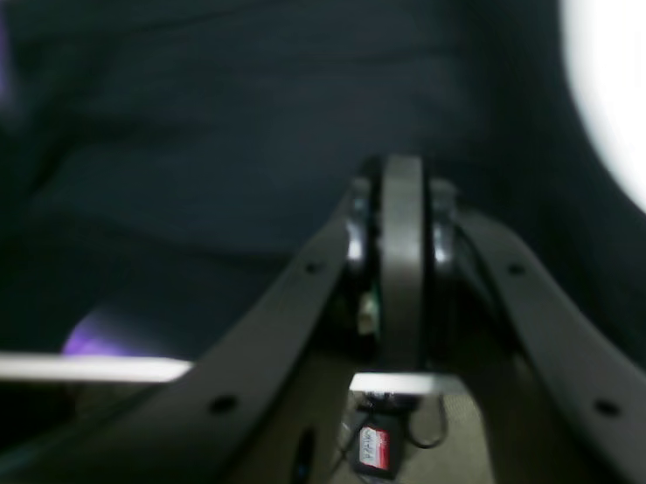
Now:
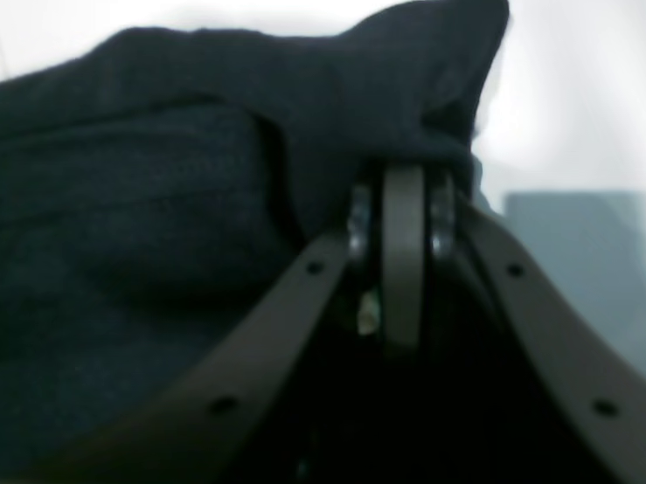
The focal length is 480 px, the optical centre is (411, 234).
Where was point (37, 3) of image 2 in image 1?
out of view
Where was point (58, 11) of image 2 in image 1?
out of view
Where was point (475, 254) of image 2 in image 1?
on the gripper
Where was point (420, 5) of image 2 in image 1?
out of view
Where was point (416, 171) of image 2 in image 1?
on the gripper
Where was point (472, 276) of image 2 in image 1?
on the gripper
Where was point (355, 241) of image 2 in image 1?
on the gripper
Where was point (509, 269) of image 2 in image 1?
on the gripper
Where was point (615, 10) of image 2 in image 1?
out of view
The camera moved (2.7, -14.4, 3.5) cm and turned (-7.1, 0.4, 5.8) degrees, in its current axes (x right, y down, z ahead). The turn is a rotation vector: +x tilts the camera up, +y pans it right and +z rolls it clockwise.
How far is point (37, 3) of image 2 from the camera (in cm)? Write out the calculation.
Same point in image 1: out of view, so can't triangulate
Depth by eye ≈ 13.7 cm
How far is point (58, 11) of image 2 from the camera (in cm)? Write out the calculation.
Same point in image 1: out of view, so can't triangulate
Depth by eye ≈ 13.6 cm
